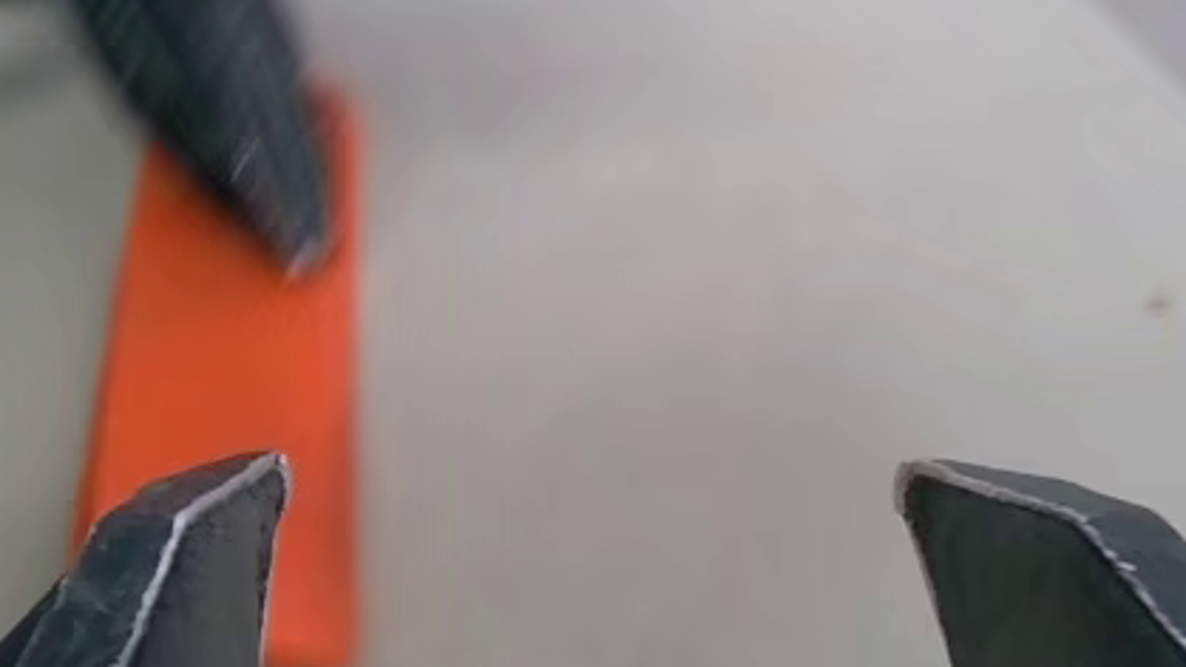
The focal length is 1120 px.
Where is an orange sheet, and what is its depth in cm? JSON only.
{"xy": [239, 356], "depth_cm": 16.8}
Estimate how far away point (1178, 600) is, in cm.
6.9
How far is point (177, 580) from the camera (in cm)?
7.4
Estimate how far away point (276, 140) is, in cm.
17.6
